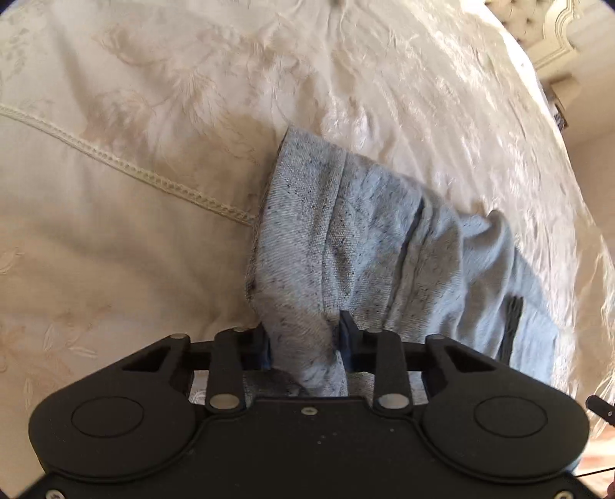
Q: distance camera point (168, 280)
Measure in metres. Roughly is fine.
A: The camera is 0.14 m from point (168, 280).
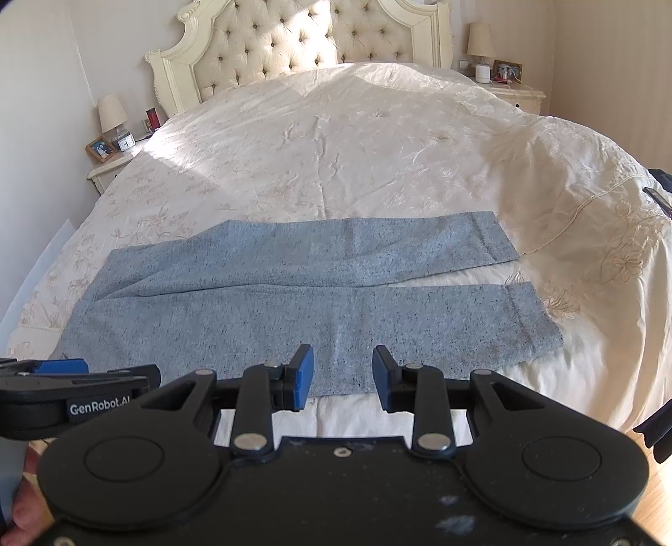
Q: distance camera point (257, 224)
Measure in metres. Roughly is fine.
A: The camera is 0.58 m from point (257, 224).
